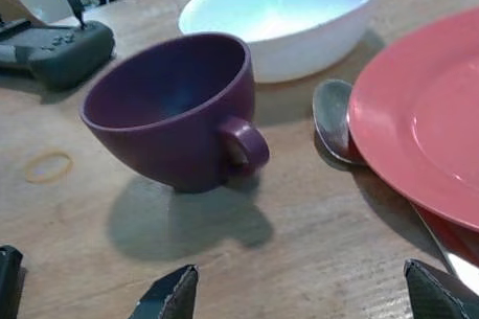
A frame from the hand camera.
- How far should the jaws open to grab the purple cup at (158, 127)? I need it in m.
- About 0.083 m
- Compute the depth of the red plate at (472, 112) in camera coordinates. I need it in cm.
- About 24.2 cm
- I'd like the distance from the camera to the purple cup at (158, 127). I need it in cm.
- About 20.0 cm
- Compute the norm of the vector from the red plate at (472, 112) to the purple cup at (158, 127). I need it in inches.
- About 6.8 in
